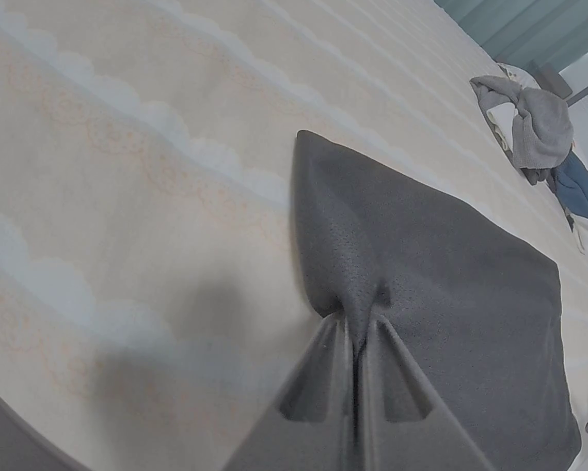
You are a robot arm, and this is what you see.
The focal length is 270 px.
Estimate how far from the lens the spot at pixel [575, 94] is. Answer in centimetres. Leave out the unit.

80.1

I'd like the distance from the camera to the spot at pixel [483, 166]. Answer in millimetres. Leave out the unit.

262

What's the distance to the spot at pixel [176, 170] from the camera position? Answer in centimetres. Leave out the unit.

11.0

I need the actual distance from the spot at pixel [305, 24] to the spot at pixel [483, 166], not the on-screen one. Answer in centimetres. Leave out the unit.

25.7

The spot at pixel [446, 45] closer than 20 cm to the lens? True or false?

False.

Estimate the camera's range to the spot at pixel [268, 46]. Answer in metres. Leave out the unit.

0.158

